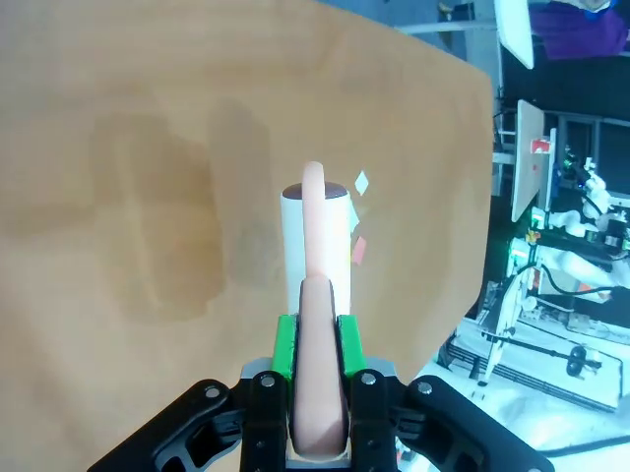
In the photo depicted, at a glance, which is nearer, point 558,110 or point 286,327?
point 286,327

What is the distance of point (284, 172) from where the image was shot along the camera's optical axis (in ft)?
0.967

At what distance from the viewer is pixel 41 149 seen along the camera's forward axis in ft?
0.501

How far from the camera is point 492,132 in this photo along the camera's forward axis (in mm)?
777

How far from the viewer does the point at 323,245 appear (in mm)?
168

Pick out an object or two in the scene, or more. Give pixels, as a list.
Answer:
- scraps (358, 246)

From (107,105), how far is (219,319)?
17.7 centimetres

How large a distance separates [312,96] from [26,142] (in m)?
0.233

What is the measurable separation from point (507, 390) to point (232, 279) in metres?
0.845

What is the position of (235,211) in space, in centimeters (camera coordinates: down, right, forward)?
(-2.3, -6.0, 26.7)

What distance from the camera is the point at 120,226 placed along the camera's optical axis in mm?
200

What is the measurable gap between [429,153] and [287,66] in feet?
0.987

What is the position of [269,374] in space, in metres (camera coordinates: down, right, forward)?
(0.046, -0.016, 0.117)

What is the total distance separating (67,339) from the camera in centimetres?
18.0

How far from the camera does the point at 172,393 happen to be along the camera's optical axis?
24.6cm

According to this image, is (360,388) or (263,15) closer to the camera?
(360,388)

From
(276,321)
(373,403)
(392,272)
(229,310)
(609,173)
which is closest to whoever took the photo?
(373,403)

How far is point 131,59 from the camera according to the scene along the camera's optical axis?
7.09 inches
